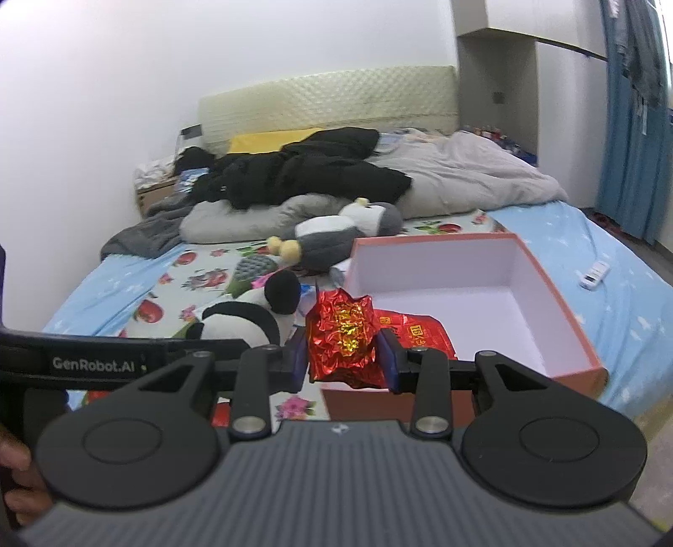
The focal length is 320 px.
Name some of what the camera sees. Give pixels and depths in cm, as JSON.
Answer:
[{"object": "white remote", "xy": [594, 274], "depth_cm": 52.7}, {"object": "panda", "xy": [248, 315], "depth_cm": 19.8}, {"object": "crinkled red foil packet", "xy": [341, 333], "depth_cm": 15.1}]

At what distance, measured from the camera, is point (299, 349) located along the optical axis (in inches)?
4.55

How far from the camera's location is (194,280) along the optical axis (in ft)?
2.422

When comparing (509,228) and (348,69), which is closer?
(509,228)

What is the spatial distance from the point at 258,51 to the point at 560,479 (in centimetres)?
241.3

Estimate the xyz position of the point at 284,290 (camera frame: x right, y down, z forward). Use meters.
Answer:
(-0.040, 0.019, 0.218)

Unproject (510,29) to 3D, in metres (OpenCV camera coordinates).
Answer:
(0.992, -1.369, 1.244)

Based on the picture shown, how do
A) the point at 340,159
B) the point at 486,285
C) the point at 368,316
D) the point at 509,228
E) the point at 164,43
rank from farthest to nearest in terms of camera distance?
the point at 164,43, the point at 340,159, the point at 509,228, the point at 486,285, the point at 368,316

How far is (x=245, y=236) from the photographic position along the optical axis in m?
0.889

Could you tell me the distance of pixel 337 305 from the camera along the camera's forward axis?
16.3 cm

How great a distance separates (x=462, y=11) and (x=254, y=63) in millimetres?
1481

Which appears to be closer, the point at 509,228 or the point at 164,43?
the point at 509,228

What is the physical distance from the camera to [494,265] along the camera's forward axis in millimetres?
552

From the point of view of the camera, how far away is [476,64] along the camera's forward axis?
69.20 inches

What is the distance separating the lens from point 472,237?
0.537 metres

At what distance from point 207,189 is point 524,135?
1.986m

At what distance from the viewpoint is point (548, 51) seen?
4.258 feet

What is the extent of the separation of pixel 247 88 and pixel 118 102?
2.988ft
